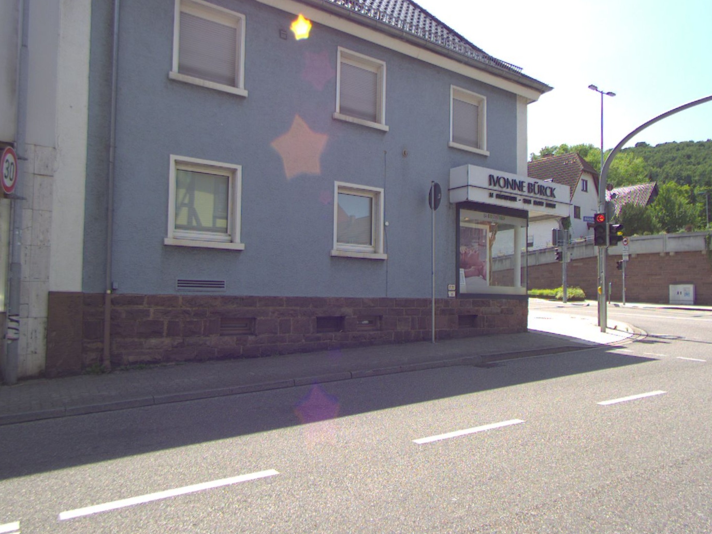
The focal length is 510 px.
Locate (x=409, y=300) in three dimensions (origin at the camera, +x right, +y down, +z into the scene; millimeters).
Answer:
(1180, 730, 11514)

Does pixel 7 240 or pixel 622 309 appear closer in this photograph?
pixel 7 240

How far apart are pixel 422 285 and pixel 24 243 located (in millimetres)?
7896

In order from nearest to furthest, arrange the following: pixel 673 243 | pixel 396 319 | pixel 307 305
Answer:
pixel 307 305 → pixel 396 319 → pixel 673 243

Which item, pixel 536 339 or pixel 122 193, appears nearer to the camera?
pixel 122 193

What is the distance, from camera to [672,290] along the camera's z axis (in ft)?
120

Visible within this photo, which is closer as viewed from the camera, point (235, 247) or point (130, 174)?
point (130, 174)

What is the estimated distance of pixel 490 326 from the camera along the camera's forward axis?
1312 centimetres

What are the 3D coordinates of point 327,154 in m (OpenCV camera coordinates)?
(-0.59, -2.19, 10.36)

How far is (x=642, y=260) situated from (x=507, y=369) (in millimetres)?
35284

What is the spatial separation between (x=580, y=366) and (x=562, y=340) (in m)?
3.11

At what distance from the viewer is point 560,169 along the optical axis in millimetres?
51904

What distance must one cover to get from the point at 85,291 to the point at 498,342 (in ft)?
26.7

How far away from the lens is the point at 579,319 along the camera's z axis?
1682cm

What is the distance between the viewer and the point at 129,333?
26.0ft

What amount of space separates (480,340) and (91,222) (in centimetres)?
819

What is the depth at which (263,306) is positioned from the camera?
9336 mm

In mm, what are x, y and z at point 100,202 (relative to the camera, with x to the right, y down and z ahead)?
(-4008, -973, 7774)

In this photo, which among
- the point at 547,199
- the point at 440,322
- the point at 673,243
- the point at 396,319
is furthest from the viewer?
the point at 673,243

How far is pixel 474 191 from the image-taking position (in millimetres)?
12109

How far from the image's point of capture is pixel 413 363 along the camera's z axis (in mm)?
8839

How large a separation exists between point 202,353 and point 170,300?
105 centimetres

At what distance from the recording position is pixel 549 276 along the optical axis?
4436 cm
